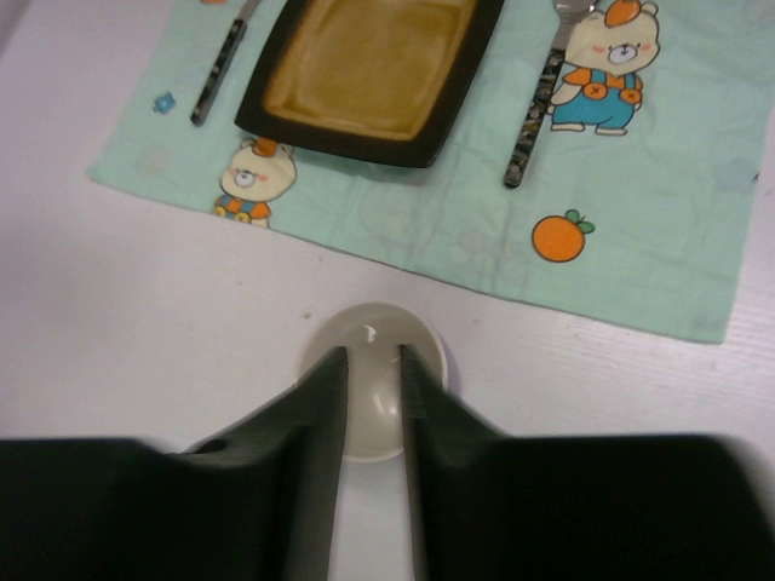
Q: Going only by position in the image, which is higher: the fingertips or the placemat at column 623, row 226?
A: the placemat at column 623, row 226
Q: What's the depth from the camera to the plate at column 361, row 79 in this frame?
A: approximately 410 mm
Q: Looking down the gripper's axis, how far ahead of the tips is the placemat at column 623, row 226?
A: approximately 159 mm
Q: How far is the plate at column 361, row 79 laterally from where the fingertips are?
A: 18 mm left
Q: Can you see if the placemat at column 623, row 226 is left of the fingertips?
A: no
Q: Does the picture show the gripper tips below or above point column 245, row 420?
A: above
